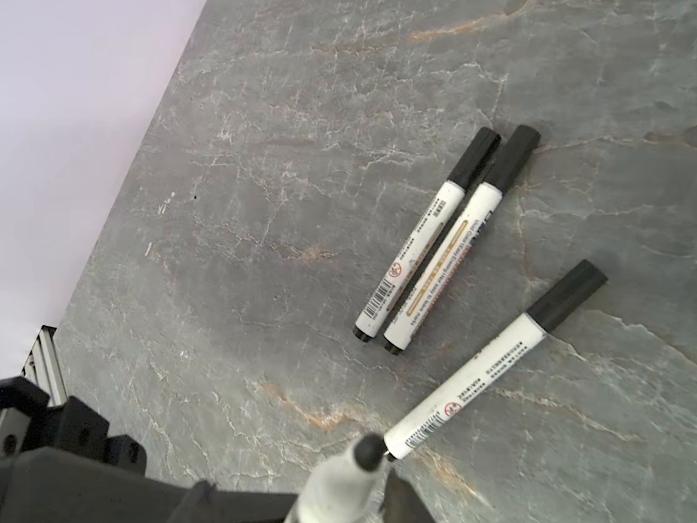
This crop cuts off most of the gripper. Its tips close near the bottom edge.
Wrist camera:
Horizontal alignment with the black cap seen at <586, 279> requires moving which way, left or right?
right
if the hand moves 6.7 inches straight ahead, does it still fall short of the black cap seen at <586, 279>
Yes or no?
no
